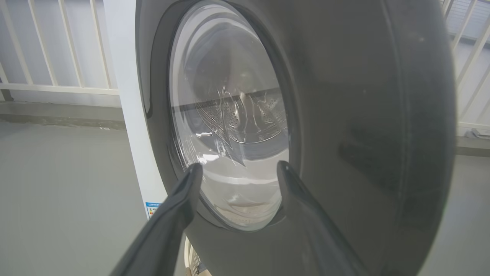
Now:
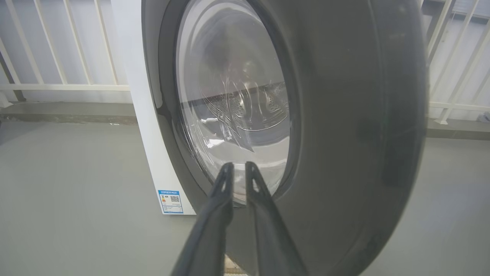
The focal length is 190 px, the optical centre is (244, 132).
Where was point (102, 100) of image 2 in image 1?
[93, 104]
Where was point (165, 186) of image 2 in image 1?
[153, 198]
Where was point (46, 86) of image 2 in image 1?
[35, 87]
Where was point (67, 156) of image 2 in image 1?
[52, 161]
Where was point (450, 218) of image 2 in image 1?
[441, 235]
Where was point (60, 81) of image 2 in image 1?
[50, 82]
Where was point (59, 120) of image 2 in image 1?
[47, 122]
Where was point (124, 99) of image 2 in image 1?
[116, 104]
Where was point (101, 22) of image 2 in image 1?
[96, 25]
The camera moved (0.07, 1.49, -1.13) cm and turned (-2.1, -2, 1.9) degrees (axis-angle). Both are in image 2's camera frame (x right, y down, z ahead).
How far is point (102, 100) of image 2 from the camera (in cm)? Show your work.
Same point in image 1: (93, 104)
Lens distortion: small
Without the rotation = (93, 104) rotated by (2.1, 2, -1.9) degrees = (102, 103)
Parallax in y = 103 - 100 = 3 px, too small to triangulate
Depth by eye ≈ 127.1 cm
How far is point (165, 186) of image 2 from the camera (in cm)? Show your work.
Same point in image 1: (153, 198)
Lens distortion: small
Without the rotation = (153, 198) rotated by (2.1, 2, -1.9) degrees = (164, 192)
Parallax in y = 192 - 186 = 6 px, too small to triangulate
Depth by eye ≈ 56.3 cm
